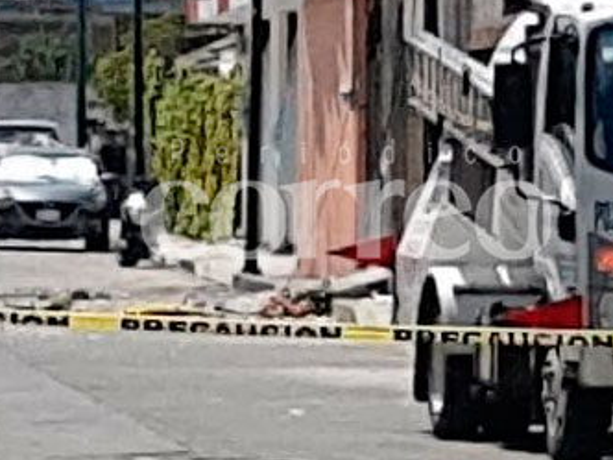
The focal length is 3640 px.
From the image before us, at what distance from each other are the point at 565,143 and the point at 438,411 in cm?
301

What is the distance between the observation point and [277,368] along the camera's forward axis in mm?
29797

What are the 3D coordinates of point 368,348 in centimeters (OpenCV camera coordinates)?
(57, 109, 3366)

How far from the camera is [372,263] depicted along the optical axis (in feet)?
136

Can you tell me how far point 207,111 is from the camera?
214ft

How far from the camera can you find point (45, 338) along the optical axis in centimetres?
3416

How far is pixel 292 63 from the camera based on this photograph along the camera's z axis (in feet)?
191

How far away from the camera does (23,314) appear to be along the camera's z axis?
17614 millimetres

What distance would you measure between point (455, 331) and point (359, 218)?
30.4 meters

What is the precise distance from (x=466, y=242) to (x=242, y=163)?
127ft

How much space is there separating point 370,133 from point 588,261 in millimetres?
29727

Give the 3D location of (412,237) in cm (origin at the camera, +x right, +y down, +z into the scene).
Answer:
(68, 5, 2342)

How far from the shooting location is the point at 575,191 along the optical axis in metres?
19.5

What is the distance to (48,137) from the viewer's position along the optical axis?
205ft

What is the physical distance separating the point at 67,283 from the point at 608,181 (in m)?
24.6

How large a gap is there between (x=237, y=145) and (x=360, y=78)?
13802 mm

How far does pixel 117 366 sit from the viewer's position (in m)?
29.7

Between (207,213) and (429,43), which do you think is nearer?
(429,43)

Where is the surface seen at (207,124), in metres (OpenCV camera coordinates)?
(-1.77, -1.89, 65.32)
